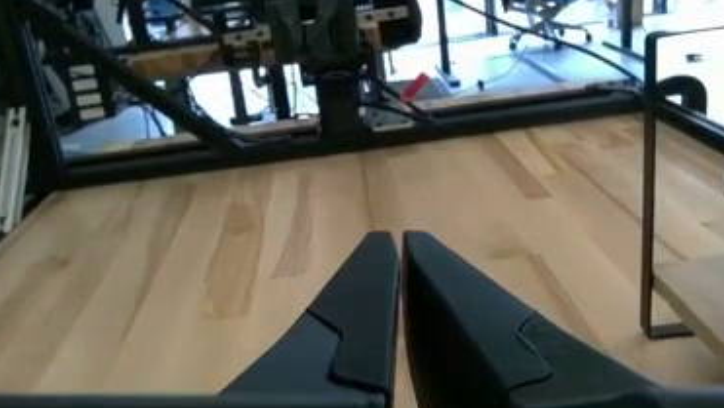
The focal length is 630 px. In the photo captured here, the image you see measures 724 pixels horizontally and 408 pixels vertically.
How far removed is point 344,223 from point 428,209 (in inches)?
3.16

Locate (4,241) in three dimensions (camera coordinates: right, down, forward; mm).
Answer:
(-375, 39, 664)

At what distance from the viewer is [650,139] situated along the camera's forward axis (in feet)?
1.140

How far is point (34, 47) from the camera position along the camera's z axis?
2.533 ft

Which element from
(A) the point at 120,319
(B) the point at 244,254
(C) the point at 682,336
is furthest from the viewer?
(B) the point at 244,254

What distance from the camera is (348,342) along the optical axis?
0.069 metres

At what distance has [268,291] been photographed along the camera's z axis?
1.637 feet

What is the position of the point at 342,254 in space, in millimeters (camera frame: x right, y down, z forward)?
(-17, 42, 544)

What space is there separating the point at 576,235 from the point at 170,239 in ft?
1.218

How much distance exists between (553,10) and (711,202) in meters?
3.830

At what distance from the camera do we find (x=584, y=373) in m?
0.064

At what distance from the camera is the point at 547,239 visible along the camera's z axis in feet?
1.711

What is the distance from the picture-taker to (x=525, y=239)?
52.6 centimetres

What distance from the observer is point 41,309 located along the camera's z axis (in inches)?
20.43

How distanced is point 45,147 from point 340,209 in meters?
0.416

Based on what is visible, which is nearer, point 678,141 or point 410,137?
point 678,141

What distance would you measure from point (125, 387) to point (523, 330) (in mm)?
391

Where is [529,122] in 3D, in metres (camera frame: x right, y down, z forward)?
(0.211, -0.104, 0.801)

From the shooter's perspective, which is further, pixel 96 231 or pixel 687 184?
pixel 96 231

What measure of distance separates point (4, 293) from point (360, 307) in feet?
1.877

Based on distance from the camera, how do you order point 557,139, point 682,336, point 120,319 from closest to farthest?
point 682,336, point 120,319, point 557,139

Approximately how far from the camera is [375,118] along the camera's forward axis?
0.823 m

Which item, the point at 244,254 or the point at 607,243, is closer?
the point at 607,243
